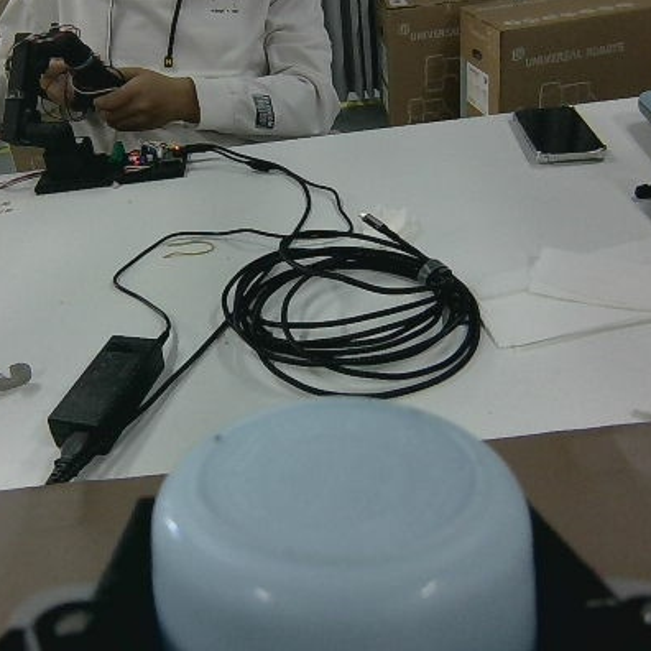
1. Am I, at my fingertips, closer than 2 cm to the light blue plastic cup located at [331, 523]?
No
